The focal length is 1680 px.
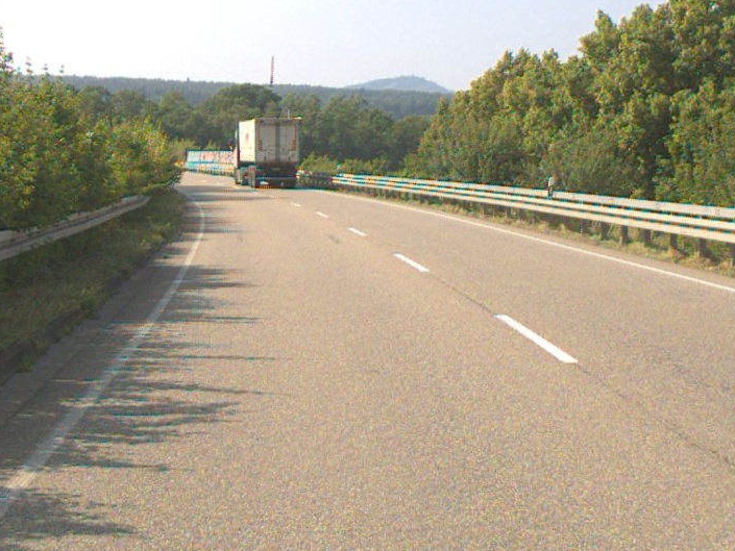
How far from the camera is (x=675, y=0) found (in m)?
63.1

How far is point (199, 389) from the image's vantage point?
11.6m

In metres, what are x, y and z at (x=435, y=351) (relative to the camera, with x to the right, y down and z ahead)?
(0.56, 0.60, 14.04)

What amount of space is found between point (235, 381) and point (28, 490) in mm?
4038

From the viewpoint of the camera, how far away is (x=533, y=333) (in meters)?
15.4

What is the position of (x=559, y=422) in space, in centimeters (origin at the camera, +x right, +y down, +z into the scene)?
(114, 83, 1015)

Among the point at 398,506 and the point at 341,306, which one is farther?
the point at 341,306

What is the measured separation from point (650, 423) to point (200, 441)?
271cm

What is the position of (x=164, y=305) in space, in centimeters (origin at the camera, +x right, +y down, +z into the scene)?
(-226, 32, 1873)

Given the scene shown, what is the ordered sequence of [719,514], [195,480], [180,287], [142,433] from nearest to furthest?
[719,514]
[195,480]
[142,433]
[180,287]

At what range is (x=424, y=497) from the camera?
26.3ft

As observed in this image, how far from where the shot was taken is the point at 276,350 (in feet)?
46.6

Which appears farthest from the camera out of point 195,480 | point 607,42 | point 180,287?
point 607,42

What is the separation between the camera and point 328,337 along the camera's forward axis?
15195 millimetres

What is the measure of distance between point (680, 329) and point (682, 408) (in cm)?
520

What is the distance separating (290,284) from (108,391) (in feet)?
32.6

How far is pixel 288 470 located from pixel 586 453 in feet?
5.57

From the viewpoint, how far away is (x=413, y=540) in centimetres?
707

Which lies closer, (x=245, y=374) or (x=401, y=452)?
(x=401, y=452)

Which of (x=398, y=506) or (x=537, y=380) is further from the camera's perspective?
(x=537, y=380)

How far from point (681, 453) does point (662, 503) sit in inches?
56.2

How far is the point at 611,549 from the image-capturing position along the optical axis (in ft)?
22.6

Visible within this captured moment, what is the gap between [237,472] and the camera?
339 inches
